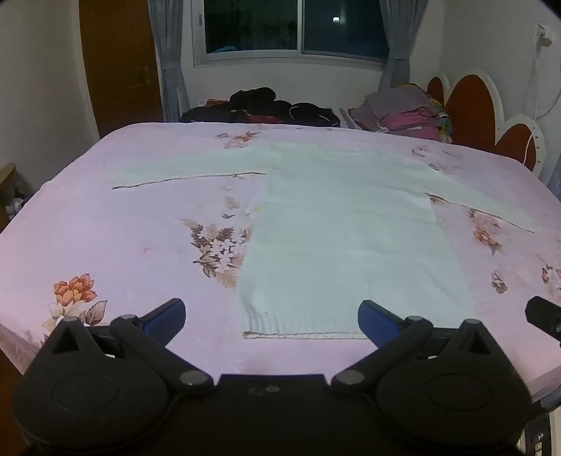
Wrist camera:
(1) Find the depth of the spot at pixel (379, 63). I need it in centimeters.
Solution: 183.7 cm
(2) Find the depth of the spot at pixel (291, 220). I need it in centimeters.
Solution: 46.8 cm
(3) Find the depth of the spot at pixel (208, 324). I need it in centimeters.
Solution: 30.7 cm
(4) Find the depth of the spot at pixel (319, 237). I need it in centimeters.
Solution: 43.6 cm
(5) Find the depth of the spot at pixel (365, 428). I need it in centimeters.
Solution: 4.2 cm
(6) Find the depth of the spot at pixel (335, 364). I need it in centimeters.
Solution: 27.1 cm
